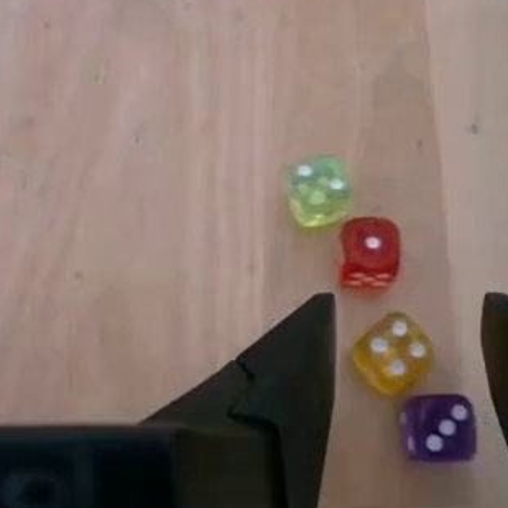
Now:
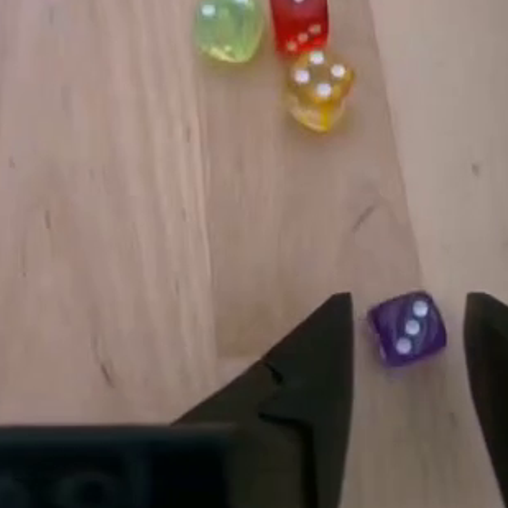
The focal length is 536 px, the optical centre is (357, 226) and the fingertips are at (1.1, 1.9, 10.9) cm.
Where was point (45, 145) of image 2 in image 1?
[113, 266]
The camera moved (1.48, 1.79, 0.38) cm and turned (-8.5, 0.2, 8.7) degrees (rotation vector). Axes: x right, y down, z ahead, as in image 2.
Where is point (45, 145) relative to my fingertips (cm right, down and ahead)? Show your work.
In image 1: (113, 266)
Lens distortion: small
Corrected for the turn = (113, 266) rotated by (8.5, -0.2, -8.7) degrees = (115, 223)
Disparity in y = 223 − 145 = 78 px
Pixels from centre = 223 − 226 = -3 px
Depth = (focal length × move down − pixels from centre × move ahead) / disparity = (536 × 1.79 − (-3) × 0.38) / 78 = (959.44 − (-1.14)) / 78 = 960.58 / 78 = 12.3 cm
Right of the camera = (x − centre x) × depth / focal length = (45 − 357) × 12.3 / 536 = -7.2 cm
Down from the camera = (y − centre y) × depth / focal length = (145 − 226) × 12.3 / 536 = -1.9 cm
From the fingertips = (right, down, depth) − fingertips = (-7.2, -1.9, 12.3) − (1.1, 1.9, 10.9) = (-8.3, -3.8, 1.4) cm
Between the fingers? no
